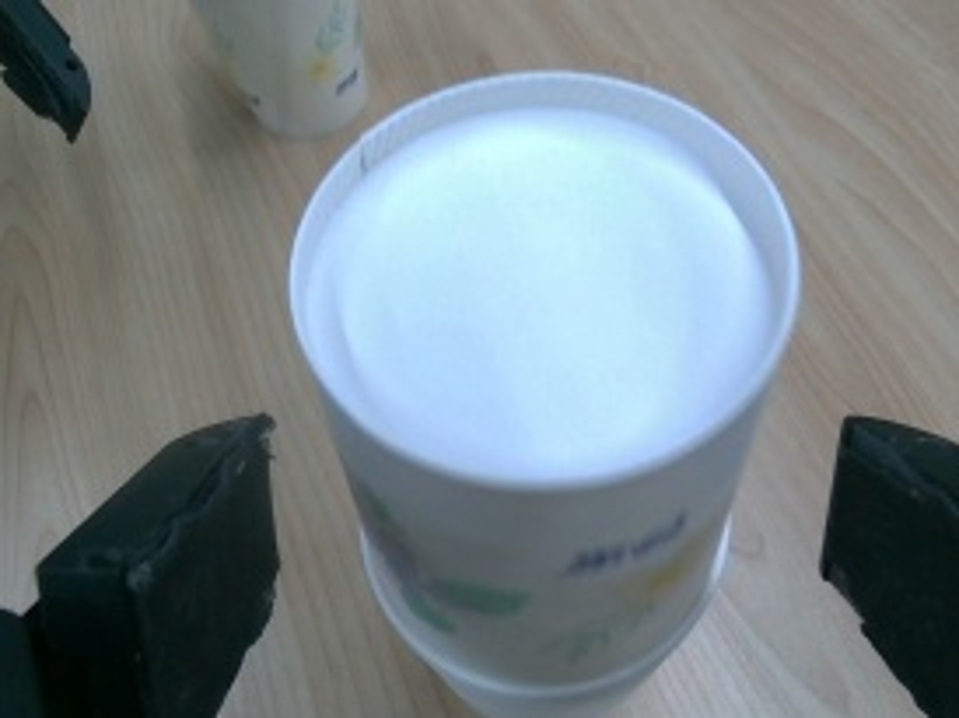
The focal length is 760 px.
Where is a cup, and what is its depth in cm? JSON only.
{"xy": [544, 267], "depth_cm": 9.2}
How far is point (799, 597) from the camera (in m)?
0.238
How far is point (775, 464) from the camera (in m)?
0.257
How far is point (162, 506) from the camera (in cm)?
7.3
